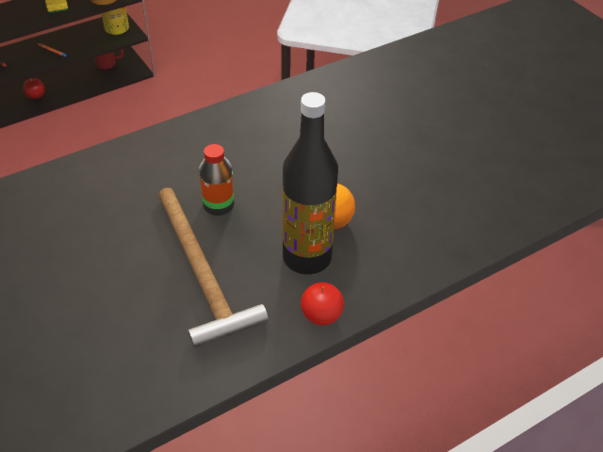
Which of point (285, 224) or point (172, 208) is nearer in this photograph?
point (285, 224)

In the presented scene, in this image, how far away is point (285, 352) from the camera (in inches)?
41.19

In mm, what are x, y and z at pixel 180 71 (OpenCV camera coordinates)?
(-450, -576, 2805)

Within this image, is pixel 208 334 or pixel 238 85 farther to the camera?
pixel 238 85

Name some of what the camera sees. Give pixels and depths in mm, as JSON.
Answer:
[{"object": "bottle", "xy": [309, 193], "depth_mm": 1014}]

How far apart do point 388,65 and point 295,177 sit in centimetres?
59.3

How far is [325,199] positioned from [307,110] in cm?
14.2

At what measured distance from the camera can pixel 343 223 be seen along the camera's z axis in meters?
1.173

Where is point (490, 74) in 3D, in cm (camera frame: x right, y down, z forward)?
(37.4, -29.9, 149.3)

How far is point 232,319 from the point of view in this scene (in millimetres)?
1050

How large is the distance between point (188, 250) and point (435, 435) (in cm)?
97.2

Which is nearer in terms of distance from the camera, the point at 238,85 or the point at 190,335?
the point at 190,335

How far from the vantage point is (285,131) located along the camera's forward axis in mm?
1365

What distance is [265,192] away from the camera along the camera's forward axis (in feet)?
4.127

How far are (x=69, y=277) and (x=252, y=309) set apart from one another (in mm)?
288

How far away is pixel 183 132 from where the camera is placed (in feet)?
4.454

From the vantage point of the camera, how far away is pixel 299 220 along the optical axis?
105.7cm

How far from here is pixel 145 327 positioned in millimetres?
1070
